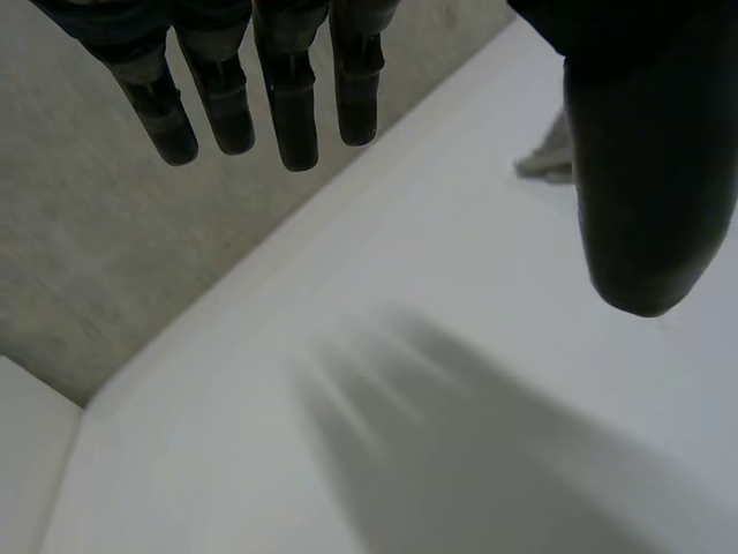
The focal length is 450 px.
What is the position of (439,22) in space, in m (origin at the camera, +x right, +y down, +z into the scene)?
(0.108, -0.401, 0.698)

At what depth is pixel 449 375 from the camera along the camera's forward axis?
225mm

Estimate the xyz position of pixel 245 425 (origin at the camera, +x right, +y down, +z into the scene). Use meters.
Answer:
(-0.087, 0.101, 0.314)

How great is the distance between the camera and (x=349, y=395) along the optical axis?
26.3cm

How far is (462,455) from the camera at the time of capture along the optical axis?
0.189 meters

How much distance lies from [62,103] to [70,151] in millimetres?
55

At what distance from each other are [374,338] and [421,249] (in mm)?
89

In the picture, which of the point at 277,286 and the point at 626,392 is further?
the point at 277,286

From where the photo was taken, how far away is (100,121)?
1.796 ft

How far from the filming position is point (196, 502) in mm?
283

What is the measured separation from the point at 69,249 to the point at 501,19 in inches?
28.85

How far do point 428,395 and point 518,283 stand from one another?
0.262 ft

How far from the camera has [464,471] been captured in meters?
0.183

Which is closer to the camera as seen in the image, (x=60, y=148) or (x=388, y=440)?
(x=388, y=440)

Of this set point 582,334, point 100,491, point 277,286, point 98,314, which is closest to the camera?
point 582,334

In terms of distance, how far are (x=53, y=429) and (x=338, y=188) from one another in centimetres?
45.1

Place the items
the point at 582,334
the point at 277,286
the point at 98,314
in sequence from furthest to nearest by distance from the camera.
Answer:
the point at 98,314
the point at 277,286
the point at 582,334

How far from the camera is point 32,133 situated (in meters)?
0.523

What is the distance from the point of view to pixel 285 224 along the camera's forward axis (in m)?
0.657

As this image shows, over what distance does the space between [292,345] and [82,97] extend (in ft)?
1.411

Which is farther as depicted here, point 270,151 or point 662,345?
point 270,151

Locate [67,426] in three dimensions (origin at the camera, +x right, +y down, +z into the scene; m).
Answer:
(-0.362, 0.174, 0.536)

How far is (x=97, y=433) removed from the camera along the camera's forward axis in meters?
0.490
